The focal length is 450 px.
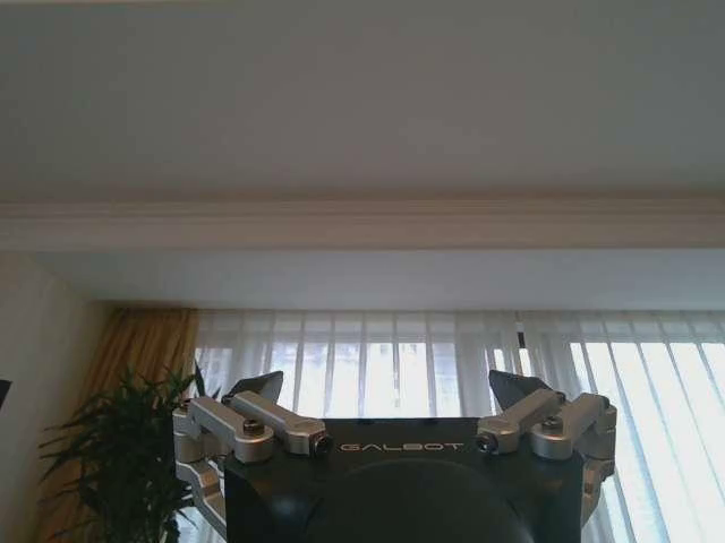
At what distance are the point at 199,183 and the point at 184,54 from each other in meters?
0.644

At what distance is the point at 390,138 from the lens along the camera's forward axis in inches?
65.90

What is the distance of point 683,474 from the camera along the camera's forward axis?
227.3 centimetres

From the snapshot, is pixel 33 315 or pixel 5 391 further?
pixel 33 315

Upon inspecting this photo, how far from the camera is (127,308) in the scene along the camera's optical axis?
2.612m

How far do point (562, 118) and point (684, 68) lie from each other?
36.9 cm

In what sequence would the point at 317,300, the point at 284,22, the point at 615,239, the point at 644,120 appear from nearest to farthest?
the point at 284,22 → the point at 644,120 → the point at 615,239 → the point at 317,300

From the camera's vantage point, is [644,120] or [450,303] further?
[450,303]

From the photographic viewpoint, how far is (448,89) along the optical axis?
4.852 ft

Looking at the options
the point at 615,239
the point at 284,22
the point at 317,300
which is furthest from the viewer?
the point at 317,300

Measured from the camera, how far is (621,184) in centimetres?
190.5

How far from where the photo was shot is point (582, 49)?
1344mm

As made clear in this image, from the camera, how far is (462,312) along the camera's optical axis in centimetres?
273.9

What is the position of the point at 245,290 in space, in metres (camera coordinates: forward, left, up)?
(2.349, 0.628, -0.074)

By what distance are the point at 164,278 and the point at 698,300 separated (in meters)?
2.809

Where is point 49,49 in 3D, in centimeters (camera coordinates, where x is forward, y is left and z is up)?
(134.1, 95.4, 68.7)

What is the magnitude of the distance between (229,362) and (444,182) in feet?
5.375

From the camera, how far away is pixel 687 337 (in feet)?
8.729

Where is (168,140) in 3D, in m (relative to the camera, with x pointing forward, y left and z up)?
(1.689, 0.747, 0.515)

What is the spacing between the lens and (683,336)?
2.665 m

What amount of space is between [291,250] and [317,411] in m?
0.974

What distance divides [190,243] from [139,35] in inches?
34.30
